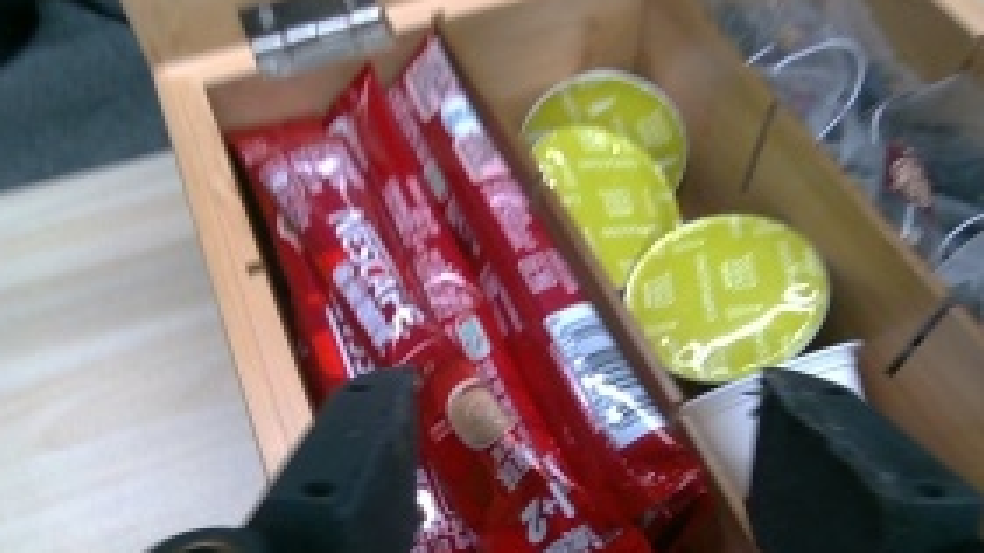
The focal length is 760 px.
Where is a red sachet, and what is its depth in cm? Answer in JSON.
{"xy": [590, 393], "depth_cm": 15.3}
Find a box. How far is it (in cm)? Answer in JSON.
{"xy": [548, 22], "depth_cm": 23.1}
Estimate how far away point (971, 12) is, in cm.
21.6
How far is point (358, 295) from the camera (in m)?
0.160
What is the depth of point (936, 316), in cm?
17.1
